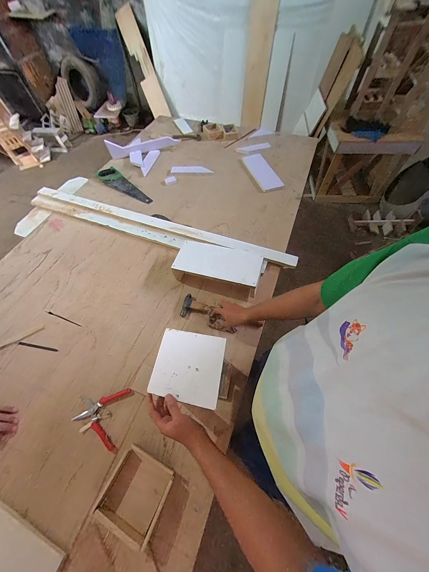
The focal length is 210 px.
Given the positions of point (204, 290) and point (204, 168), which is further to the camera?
point (204, 168)

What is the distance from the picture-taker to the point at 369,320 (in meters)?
0.249

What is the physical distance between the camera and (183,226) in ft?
3.174

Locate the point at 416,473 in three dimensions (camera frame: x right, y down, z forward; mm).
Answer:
(153, 142, 158)

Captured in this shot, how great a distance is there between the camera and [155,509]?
52.4 cm

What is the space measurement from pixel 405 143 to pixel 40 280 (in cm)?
274.6

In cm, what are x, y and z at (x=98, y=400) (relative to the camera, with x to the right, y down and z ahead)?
(-36.5, 36.0, 65.4)

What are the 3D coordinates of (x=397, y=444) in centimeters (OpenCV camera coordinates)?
(15.4, 13.3, 17.5)

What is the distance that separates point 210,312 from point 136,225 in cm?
58.8

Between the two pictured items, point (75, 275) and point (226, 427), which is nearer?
point (226, 427)

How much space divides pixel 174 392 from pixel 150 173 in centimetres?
125.6

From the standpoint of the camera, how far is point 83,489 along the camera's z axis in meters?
0.553

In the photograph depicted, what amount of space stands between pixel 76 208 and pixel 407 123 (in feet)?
8.044

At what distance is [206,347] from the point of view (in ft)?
1.671

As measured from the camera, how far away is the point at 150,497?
533mm

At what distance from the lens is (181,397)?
18.15 inches

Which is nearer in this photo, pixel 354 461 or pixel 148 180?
pixel 354 461

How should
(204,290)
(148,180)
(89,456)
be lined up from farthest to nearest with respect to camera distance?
(148,180) → (204,290) → (89,456)

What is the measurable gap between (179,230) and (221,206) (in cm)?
25.6

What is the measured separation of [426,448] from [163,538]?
2.224 ft

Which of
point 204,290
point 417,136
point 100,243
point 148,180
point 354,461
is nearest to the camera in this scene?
point 354,461

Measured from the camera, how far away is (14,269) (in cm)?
92.9

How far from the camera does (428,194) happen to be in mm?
1727
